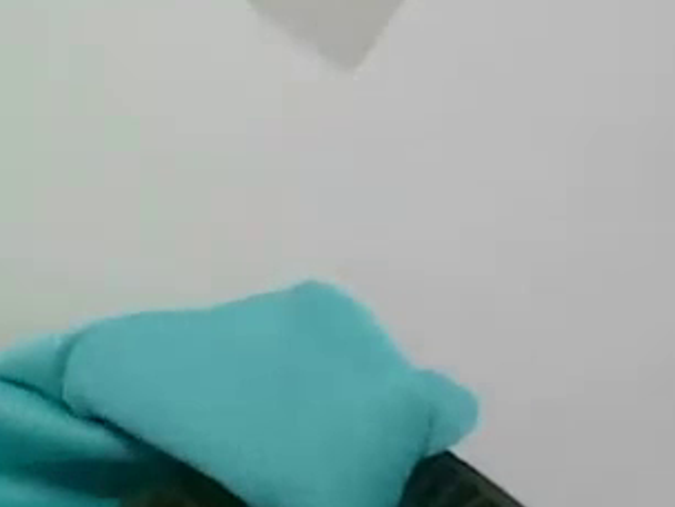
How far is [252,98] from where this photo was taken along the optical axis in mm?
433

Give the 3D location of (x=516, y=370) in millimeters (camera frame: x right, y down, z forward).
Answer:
(89, 58, 493)

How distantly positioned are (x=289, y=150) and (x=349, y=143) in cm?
2.7

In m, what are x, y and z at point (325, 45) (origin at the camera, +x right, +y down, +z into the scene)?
(-0.005, -0.086, 0.417)

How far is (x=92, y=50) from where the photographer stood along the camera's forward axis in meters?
0.428

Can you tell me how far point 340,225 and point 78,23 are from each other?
0.140 metres

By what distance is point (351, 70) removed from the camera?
1.383 ft

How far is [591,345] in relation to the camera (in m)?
0.484

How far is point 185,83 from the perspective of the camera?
0.432m

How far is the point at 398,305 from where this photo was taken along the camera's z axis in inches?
18.84

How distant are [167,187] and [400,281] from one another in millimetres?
115

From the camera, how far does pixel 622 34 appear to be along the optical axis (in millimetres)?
406

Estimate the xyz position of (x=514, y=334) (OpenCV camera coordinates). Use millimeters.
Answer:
(86, 40, 484)

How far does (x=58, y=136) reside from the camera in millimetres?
449

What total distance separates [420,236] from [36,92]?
178mm

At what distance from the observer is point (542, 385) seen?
496mm

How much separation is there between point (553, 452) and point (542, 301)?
90 millimetres

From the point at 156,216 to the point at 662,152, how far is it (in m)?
0.229
